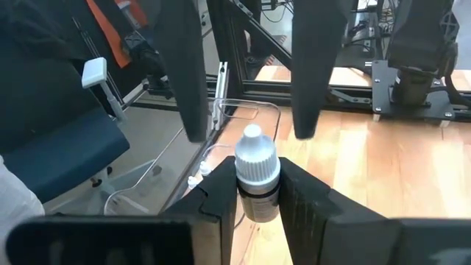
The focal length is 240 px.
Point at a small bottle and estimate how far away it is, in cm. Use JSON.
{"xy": [257, 160], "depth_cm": 8.5}
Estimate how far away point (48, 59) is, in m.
1.079
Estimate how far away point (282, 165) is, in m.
0.095
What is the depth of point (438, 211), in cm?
31.7
